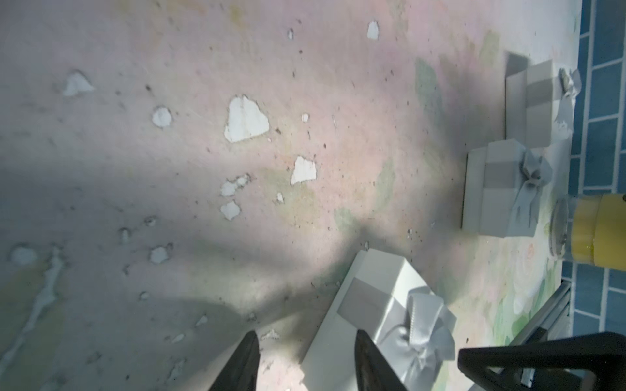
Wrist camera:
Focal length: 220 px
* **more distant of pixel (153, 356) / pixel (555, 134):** Pixel (555, 134)
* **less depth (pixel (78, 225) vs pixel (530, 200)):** Pixel (78, 225)
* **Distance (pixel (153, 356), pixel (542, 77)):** 14.0 inches
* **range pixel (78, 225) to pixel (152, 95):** 1.8 inches
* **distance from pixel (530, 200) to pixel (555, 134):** 3.3 inches
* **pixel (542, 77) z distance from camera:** 8.3 inches
